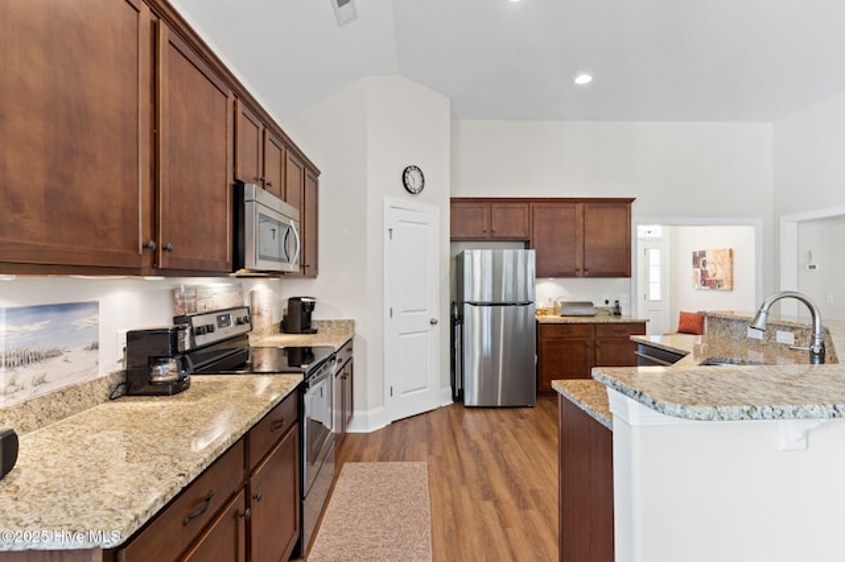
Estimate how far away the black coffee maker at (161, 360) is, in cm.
169.4
